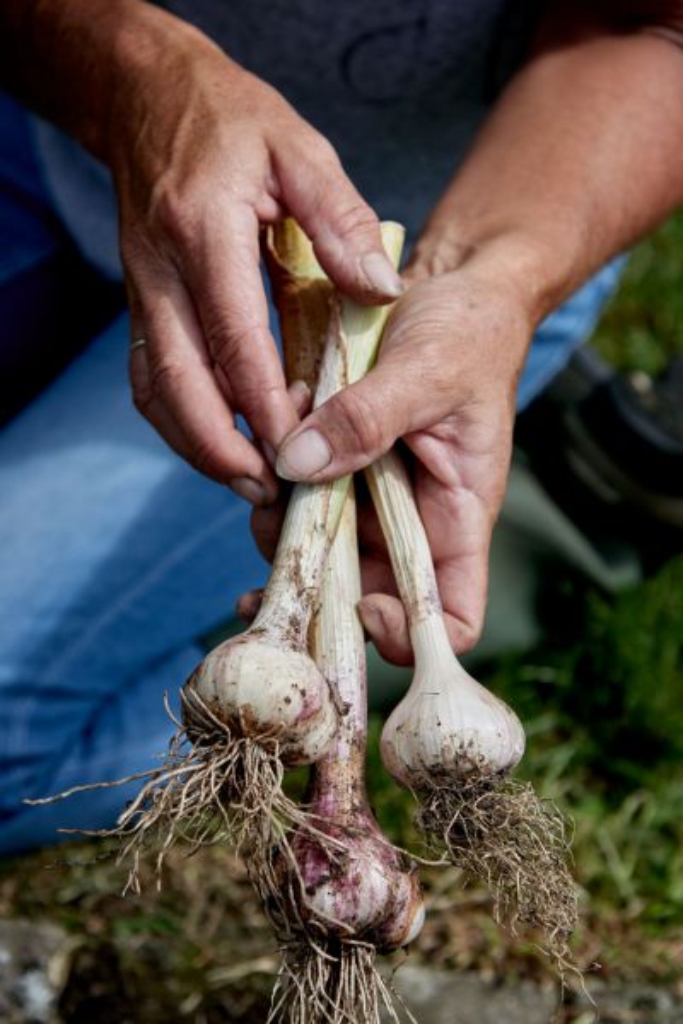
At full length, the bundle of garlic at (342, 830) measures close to 31 centimetres.
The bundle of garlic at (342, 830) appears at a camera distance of 72 centimetres.
